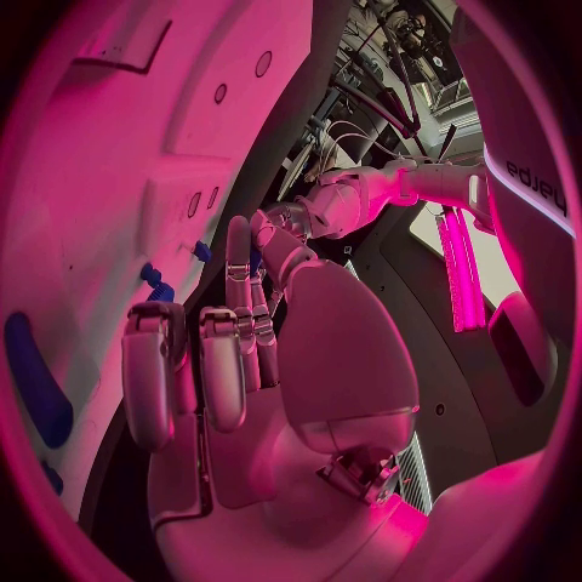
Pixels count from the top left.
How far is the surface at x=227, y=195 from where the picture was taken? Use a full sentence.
The surface at x=227, y=195 has a depth from the camera of 9.2 inches.

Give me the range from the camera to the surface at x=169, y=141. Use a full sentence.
The photo places the surface at x=169, y=141 at a depth of 2.8 inches.

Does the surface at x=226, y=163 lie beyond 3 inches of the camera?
Yep

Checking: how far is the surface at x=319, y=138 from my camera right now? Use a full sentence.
The z-distance from the camera to the surface at x=319, y=138 is 44.2 inches.

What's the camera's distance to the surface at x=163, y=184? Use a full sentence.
Measured from the camera, the surface at x=163, y=184 is 3.2 inches away.

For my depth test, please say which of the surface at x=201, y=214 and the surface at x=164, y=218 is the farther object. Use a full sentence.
As for the surface at x=201, y=214 and the surface at x=164, y=218, the farther away is the surface at x=201, y=214.

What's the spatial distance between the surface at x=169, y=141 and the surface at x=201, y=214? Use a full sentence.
A string stretched from the surface at x=169, y=141 to the surface at x=201, y=214 would measure 3.8 inches.

